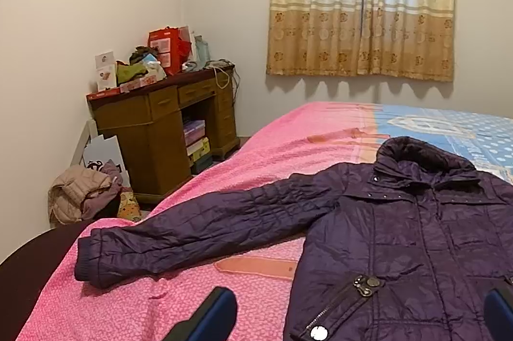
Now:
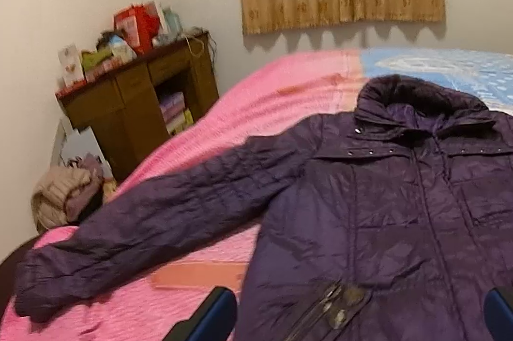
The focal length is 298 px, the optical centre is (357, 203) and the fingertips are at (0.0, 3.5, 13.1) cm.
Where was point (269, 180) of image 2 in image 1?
[312, 207]
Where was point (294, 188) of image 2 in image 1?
[331, 214]
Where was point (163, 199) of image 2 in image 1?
[230, 209]
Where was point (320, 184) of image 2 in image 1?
[350, 214]
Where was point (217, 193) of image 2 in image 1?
[272, 211]
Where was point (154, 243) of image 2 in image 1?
[221, 239]
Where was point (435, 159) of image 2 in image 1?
[431, 204]
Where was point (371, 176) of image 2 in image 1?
[384, 213]
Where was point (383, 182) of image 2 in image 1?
[393, 217]
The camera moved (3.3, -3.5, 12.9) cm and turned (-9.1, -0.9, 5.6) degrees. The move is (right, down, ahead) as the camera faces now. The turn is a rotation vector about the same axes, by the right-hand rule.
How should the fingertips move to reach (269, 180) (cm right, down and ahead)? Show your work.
Match in image 1: (312, 207)
Lens distortion: small
With the camera's turn undone = (312, 207) rotated by (9.1, 0.9, -5.6) degrees = (315, 164)
Disparity in x = 315 − 269 = 46 px
Pixels from centre = 315 − 357 = -42 px
Depth = (focal length × move right − pixels from centre × move ahead) / disparity = (298 × 3.3 − (-42) × 12.9) / 46 = (983.4 − (-541.8)) / 46 = 1525.2 / 46 = 33.2 cm
Right of the camera ≈ -10.1 cm
Down from the camera ≈ -2.7 cm
From the fingertips = (right, down, depth) − fingertips = (-10.1, -2.7, 33.2) − (0.0, 3.5, 13.1) = (-10.1, -6.2, 20.1) cm
Between the fingers? no
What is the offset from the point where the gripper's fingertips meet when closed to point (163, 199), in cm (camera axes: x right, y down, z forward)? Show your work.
Match in image 1: (230, 209)
Lens distortion: too large to triangulate
Depth ≈ 27.5 cm
Right of the camera ≈ -21.1 cm
Down from the camera ≈ -0.5 cm
From the fingertips = (right, down, depth) − fingertips = (-21.1, -0.5, 27.5) − (0.0, 3.5, 13.1) = (-21.1, -4.0, 14.4) cm
Between the fingers? no
